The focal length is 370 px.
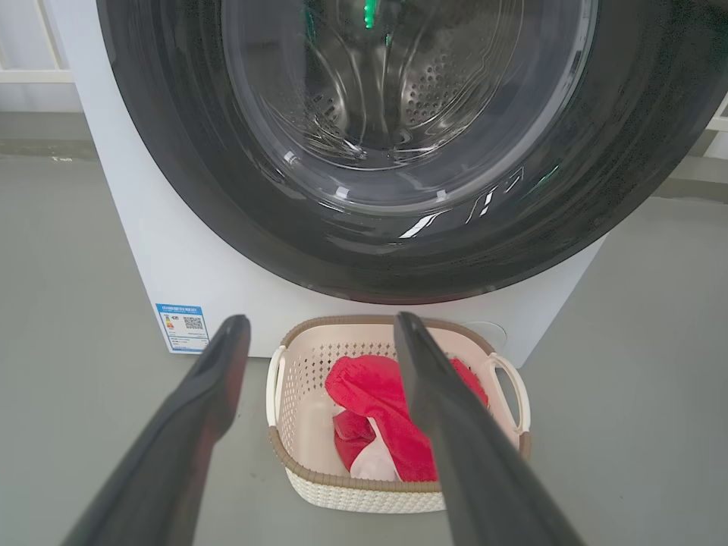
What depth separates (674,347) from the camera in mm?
798

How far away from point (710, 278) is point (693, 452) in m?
0.622

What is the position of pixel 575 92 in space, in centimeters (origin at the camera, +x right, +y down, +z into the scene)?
(19.3, -16.5, 35.9)

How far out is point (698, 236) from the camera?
1192 mm

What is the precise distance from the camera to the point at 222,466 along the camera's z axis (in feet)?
1.603

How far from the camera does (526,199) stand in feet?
1.359

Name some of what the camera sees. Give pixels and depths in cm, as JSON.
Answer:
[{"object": "small blue label", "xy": [183, 327], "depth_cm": 56.0}]

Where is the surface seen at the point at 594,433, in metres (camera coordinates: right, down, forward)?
(0.373, 0.260, 0.613)

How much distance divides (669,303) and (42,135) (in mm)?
1832

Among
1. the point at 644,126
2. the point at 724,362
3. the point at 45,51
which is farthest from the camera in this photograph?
the point at 45,51

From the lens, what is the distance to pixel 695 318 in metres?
0.881

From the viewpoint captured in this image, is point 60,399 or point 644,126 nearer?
point 644,126

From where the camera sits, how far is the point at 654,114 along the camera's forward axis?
34.9cm

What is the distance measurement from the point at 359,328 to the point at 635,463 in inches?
18.60

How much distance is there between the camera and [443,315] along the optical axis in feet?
1.868

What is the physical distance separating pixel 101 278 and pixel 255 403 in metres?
0.480

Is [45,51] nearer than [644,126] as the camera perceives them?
No

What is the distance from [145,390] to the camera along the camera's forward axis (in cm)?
56.0
